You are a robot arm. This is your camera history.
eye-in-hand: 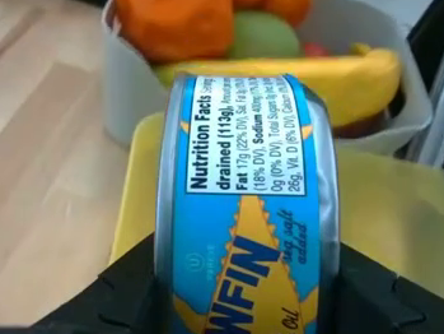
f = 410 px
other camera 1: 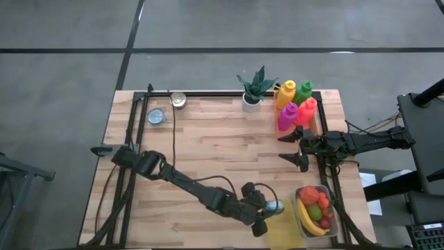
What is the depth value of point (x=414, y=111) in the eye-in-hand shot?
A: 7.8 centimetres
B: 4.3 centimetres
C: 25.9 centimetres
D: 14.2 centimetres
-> C: 25.9 centimetres
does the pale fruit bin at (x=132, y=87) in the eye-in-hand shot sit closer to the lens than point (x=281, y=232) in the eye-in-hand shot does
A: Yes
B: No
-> B: No
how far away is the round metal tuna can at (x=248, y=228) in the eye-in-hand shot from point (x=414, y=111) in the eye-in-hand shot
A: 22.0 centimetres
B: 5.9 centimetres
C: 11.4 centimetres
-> A: 22.0 centimetres
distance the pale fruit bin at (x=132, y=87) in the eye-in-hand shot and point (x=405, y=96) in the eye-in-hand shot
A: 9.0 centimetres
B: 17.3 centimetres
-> B: 17.3 centimetres
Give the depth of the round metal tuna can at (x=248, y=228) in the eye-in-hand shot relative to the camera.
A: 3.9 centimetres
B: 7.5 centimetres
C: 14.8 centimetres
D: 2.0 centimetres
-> B: 7.5 centimetres
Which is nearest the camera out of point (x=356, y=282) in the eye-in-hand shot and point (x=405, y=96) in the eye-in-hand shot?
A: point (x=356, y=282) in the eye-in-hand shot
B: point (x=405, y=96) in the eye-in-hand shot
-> A: point (x=356, y=282) in the eye-in-hand shot
